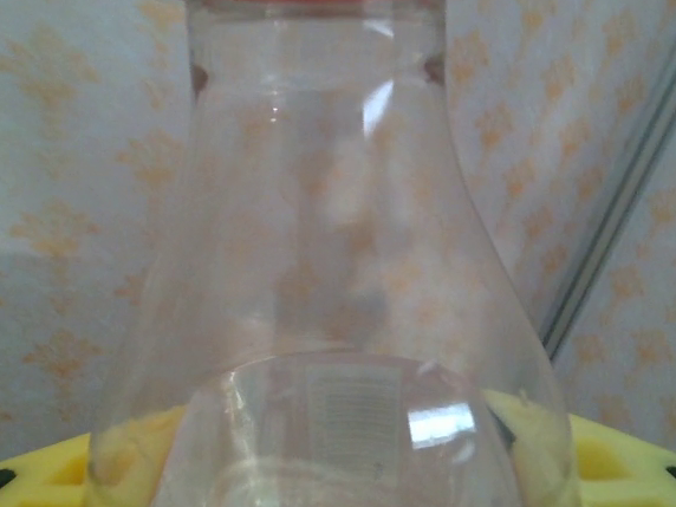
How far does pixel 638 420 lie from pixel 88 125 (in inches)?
31.11

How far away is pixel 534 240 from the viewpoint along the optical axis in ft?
2.15

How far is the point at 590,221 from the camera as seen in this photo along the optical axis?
698mm

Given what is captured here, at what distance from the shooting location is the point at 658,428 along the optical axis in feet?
2.17

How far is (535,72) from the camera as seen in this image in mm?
507

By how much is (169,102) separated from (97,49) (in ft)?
0.19

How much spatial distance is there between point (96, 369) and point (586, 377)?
70.7 cm

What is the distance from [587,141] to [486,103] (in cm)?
20.0

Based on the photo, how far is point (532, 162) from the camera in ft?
1.89

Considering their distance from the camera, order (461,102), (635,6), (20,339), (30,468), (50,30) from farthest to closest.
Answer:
(635,6) > (461,102) > (20,339) > (50,30) > (30,468)

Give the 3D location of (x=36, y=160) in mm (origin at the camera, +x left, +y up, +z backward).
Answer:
(218, 67, -328)

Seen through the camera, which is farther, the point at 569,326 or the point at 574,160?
the point at 569,326

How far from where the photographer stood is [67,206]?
35.3 centimetres

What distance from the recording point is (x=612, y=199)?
672mm

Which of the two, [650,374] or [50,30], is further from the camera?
[650,374]

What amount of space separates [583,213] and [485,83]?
0.31 meters

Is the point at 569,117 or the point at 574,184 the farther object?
the point at 574,184

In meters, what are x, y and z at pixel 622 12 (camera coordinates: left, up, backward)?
(-0.321, 0.272, -0.519)

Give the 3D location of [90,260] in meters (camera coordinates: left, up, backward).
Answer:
(0.206, -0.006, -0.381)

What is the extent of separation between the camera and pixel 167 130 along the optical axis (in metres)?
0.36

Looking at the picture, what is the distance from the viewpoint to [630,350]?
0.69 m

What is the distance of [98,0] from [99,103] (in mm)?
68

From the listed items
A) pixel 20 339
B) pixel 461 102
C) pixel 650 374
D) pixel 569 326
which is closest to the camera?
pixel 20 339
